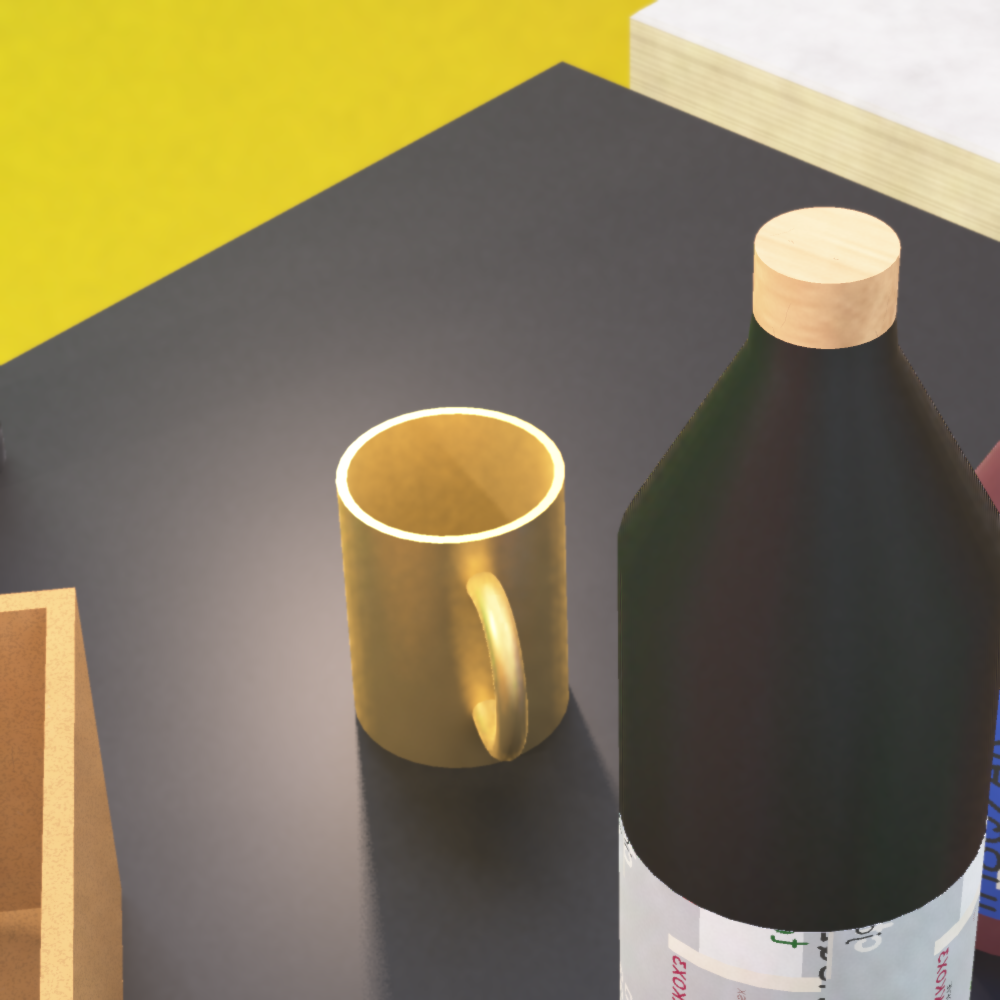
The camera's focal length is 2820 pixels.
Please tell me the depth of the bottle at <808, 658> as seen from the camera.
about 59.6 centimeters
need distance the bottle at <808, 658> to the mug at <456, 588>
about 29.1 centimeters
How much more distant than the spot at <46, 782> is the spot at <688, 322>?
about 38.5 centimeters
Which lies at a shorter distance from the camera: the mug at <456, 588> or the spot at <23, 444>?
the mug at <456, 588>
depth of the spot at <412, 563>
about 87.2 centimeters
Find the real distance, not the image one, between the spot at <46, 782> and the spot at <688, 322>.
about 45.5 centimeters
